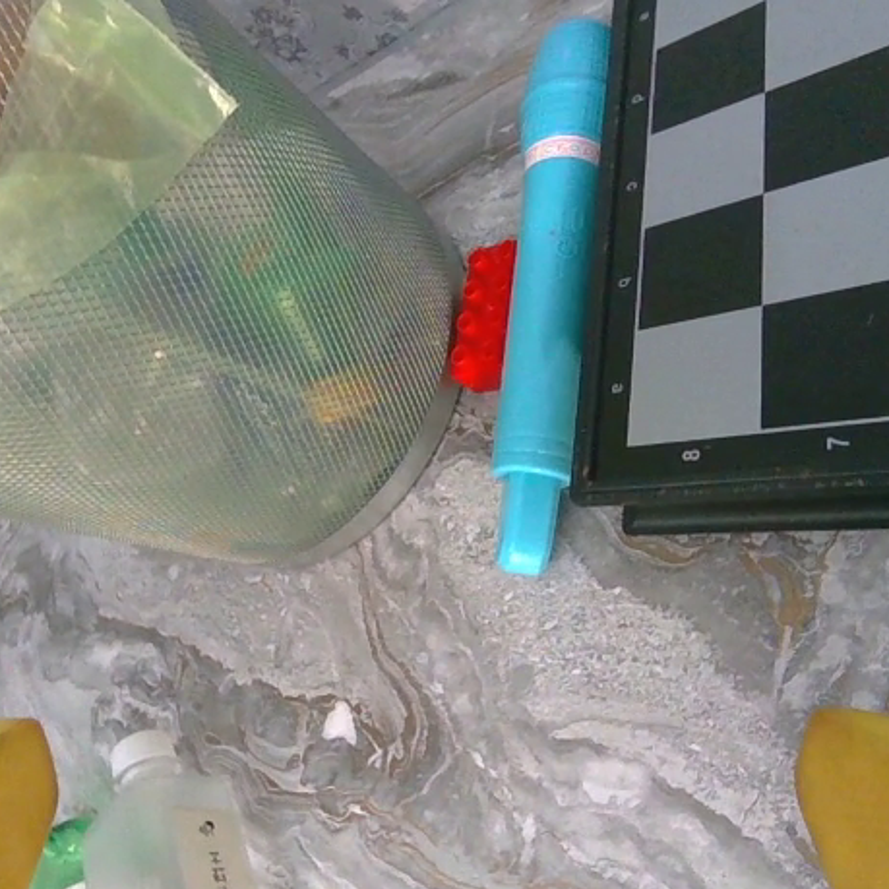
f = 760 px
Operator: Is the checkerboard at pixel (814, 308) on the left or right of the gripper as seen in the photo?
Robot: Right.
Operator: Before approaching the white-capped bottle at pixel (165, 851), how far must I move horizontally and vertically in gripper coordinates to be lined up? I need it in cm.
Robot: Left by 10.8 cm, down by 21.1 cm.
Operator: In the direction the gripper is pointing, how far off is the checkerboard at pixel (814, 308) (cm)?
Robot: About 14.3 cm.
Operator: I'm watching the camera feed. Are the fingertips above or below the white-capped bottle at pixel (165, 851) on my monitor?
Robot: Above.
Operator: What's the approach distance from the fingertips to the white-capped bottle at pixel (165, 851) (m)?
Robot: About 0.149 m.
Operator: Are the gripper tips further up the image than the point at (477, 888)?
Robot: Yes.
